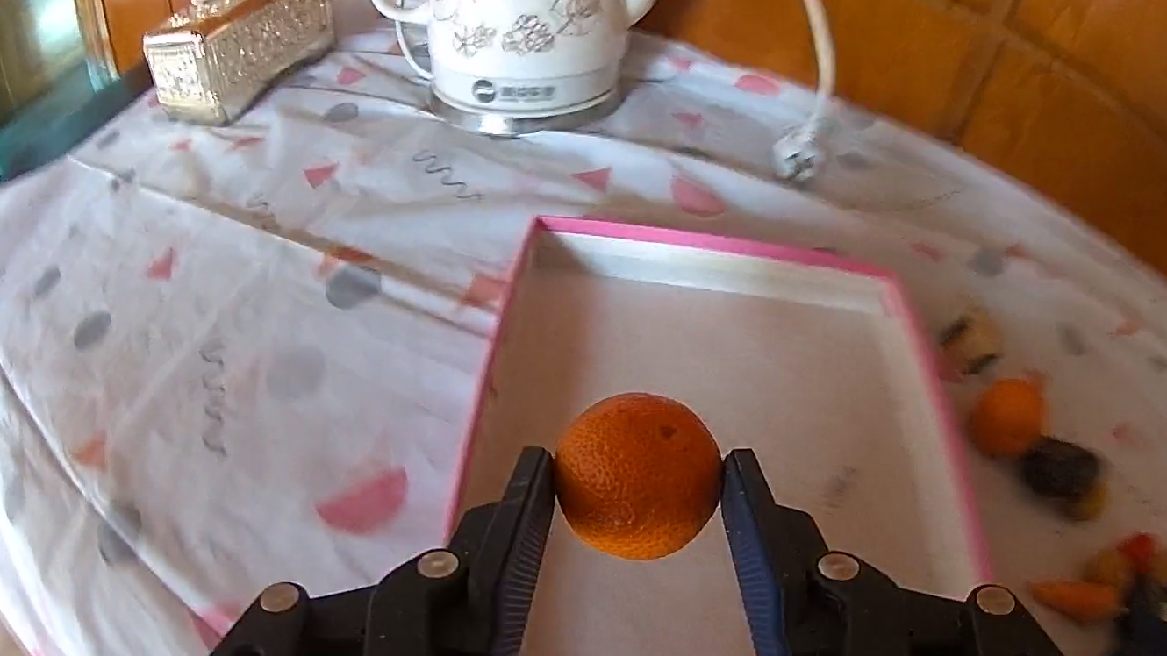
Prompt: How wide must the gripper open to fit around the orange at <637, 459>?
Response: 1.4 inches

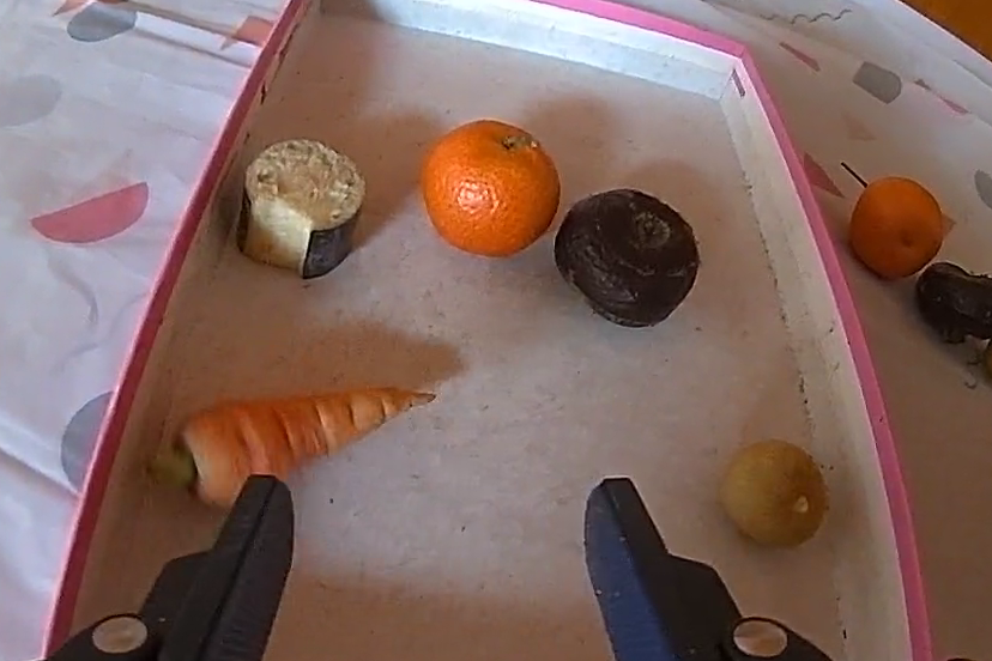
Prompt: How wide must the gripper open to fit around the dark brown fruit at <624, 247>?
Response: 1.6 inches

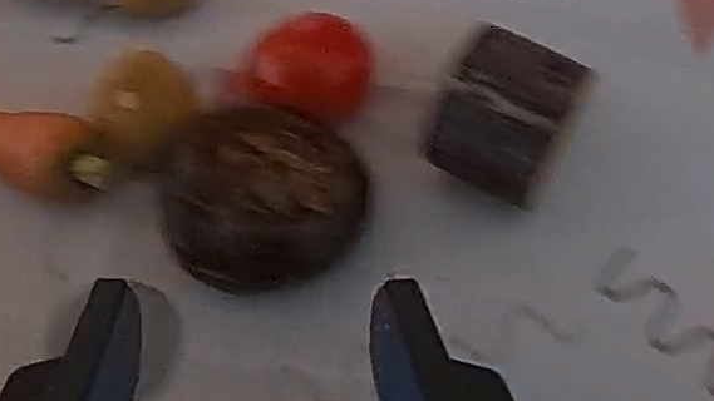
Prompt: How wide must the gripper open to fit around the dark round fruit at <266, 191>?
Response: 1.7 inches

